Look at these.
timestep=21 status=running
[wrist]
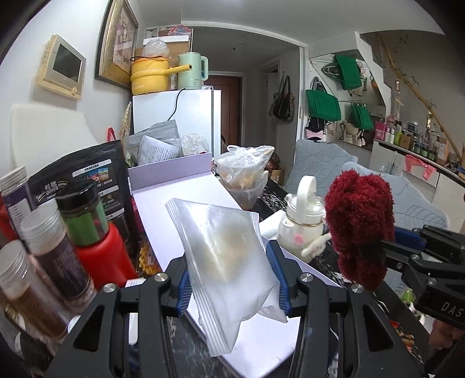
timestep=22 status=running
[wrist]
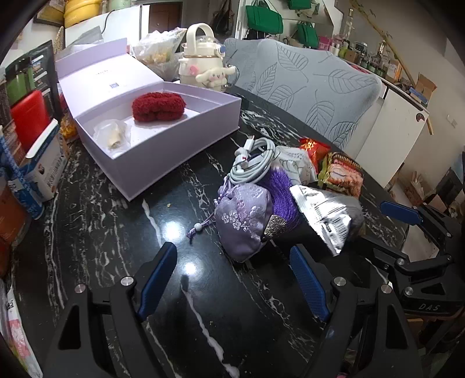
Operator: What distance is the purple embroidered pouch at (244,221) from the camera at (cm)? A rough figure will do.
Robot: Approx. 12 cm
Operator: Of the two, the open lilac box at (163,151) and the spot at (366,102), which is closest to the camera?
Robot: The open lilac box at (163,151)
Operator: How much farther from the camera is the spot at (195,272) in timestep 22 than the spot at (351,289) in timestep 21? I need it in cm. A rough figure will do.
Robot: 8 cm
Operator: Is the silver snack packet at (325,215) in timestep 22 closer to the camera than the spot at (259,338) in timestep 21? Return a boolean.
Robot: True
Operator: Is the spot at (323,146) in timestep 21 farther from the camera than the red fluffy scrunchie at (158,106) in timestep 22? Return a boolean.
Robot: True
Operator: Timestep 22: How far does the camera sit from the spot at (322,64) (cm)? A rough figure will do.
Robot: Approx. 38 cm
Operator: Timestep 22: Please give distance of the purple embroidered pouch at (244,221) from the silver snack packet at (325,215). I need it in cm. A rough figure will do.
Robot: Approx. 7 cm
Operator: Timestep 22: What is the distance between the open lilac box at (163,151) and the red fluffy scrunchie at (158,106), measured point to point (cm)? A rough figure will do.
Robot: Approx. 14 cm
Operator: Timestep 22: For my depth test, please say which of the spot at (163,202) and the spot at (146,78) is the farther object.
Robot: The spot at (146,78)
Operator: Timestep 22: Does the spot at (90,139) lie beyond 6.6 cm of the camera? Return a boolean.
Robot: True
